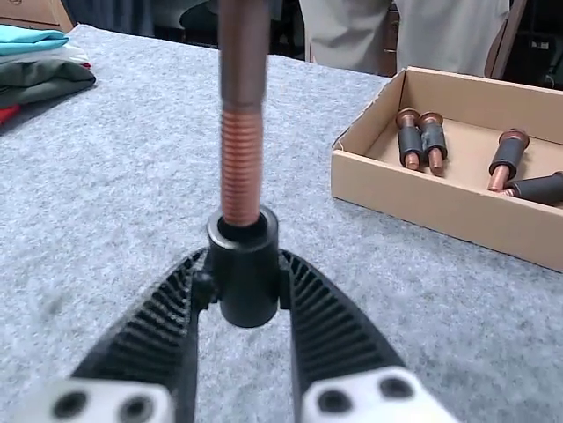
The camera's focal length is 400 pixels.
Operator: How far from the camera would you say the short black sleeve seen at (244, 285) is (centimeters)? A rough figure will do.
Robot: 12 centimeters.
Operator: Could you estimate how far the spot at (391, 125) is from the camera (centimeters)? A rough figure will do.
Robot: 36 centimeters.
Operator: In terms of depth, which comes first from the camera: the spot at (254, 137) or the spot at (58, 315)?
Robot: The spot at (254, 137).
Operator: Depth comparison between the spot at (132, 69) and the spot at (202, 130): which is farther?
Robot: The spot at (132, 69).
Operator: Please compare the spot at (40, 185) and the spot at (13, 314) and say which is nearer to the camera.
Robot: The spot at (13, 314).
